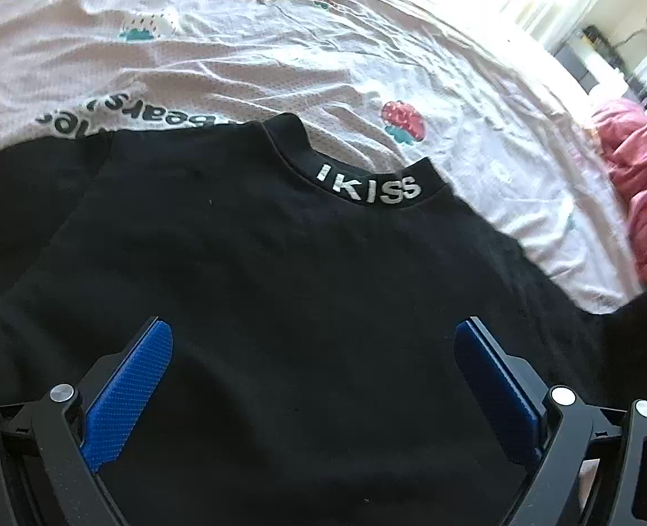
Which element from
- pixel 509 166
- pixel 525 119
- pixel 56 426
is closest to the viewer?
pixel 56 426

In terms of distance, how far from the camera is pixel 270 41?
31.4cm

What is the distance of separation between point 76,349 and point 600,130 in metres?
1.21

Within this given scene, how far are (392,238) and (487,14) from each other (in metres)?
1.49

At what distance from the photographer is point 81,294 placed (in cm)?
13.7

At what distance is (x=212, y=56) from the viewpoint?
26.4 centimetres

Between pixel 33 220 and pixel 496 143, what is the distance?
1.623 ft

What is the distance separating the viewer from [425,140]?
340mm

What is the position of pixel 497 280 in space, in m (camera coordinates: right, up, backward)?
(0.147, -0.017, -0.267)

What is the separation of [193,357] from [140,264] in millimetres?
55

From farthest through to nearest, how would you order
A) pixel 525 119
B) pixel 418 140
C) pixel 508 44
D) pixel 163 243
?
pixel 508 44, pixel 525 119, pixel 418 140, pixel 163 243

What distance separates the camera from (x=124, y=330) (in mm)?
143

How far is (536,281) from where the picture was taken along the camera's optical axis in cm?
30.4

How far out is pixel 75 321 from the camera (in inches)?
5.13

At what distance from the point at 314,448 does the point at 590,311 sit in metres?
0.38

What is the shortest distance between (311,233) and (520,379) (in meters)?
0.16

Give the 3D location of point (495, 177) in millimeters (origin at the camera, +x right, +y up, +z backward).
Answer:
(205, 96, -367)

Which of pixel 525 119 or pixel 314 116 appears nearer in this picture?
pixel 314 116

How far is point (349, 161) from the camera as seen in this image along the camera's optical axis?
275 mm

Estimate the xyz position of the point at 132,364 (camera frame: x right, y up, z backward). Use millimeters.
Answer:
(-54, -30, -85)

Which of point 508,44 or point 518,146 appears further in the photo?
point 508,44

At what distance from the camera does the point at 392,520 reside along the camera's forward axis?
145mm

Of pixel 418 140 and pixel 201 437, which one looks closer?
pixel 201 437
